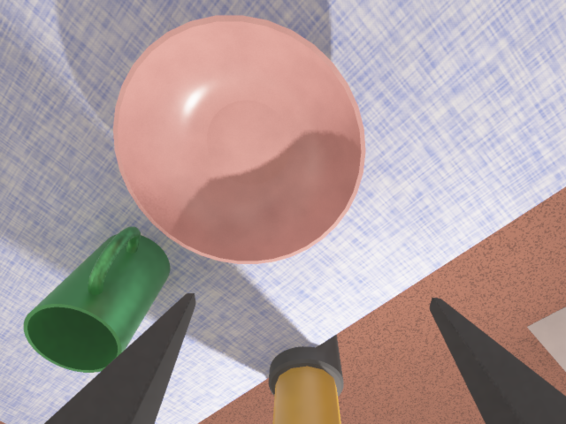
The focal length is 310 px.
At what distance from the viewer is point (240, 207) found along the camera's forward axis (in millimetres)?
274

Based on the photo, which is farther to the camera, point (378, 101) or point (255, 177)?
point (255, 177)

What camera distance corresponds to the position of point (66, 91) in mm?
247

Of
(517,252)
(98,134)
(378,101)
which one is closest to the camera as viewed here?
(378,101)

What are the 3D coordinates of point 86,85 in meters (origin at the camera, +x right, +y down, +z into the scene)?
(-0.156, -0.101, 0.245)

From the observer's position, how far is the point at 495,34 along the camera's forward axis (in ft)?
0.716

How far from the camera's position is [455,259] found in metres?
1.025

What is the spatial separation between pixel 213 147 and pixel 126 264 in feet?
0.414

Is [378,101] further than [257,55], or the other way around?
[378,101]

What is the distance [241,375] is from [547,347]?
46.70 inches

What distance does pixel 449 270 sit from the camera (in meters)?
1.046

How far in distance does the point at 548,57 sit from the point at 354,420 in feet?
5.378

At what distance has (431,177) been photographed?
0.267m

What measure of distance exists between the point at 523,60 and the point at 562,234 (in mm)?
1039

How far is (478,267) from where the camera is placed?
3.395 feet

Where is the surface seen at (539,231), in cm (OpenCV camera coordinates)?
(80.5, 6.3, 96.8)

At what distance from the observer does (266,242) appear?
26.0 cm
